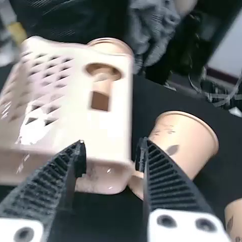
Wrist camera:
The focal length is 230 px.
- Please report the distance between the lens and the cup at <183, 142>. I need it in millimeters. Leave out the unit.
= 239
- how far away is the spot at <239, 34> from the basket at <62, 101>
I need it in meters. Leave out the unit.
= 1.376
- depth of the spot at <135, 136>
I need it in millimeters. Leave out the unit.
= 318
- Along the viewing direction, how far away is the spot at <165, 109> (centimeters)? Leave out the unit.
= 37.0
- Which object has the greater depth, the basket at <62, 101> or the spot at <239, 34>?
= spot at <239, 34>
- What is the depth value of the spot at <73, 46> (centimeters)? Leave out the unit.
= 29.9
